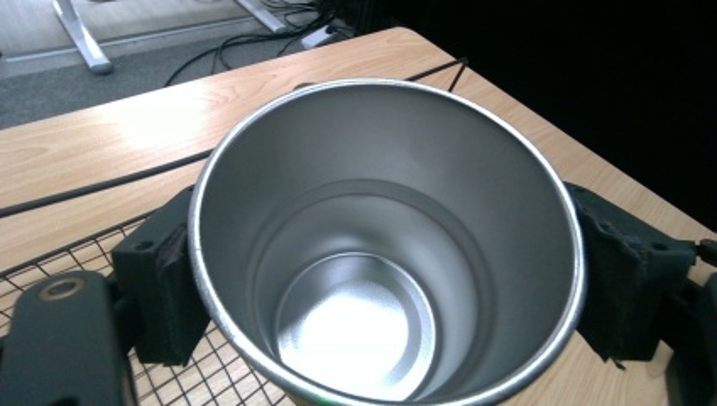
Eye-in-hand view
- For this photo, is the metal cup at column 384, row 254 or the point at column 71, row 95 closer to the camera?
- The metal cup at column 384, row 254.
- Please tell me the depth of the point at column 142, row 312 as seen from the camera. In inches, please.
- 2.8 inches.
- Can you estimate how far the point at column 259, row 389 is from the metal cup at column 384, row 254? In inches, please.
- 6.2 inches.
